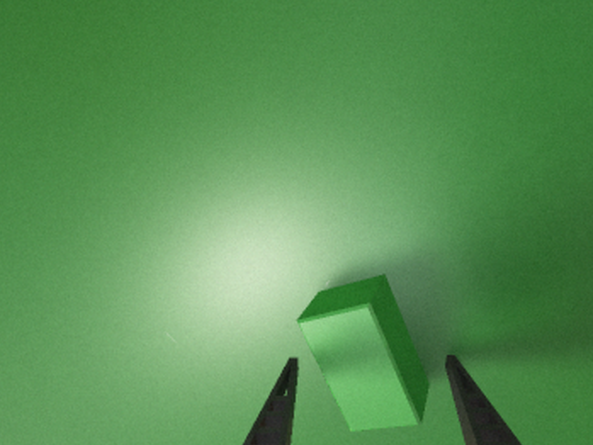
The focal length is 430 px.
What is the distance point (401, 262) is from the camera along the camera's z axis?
14.3cm

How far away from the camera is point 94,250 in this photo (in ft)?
0.658

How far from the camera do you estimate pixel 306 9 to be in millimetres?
132

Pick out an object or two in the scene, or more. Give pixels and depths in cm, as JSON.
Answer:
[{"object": "block", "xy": [366, 354], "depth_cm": 13.3}]

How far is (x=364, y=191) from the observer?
0.141 metres

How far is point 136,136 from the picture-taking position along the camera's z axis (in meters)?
0.171

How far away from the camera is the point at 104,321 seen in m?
0.215

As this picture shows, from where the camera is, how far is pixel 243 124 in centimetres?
15.1

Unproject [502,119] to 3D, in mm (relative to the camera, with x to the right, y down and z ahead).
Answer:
(59, -29, 118)

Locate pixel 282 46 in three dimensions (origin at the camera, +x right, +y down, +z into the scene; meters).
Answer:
(-0.003, -0.052, 0.138)

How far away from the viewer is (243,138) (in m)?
0.153
